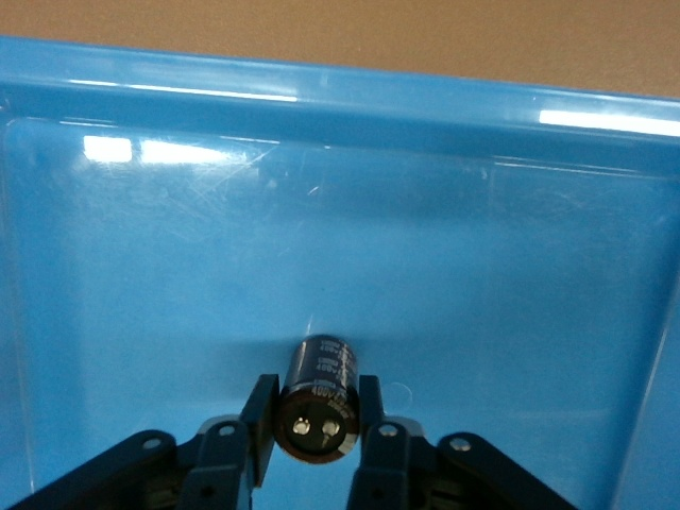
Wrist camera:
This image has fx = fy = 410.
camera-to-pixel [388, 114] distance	14 cm
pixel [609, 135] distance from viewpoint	14 cm
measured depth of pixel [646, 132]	13 cm
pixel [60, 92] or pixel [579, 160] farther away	pixel [579, 160]
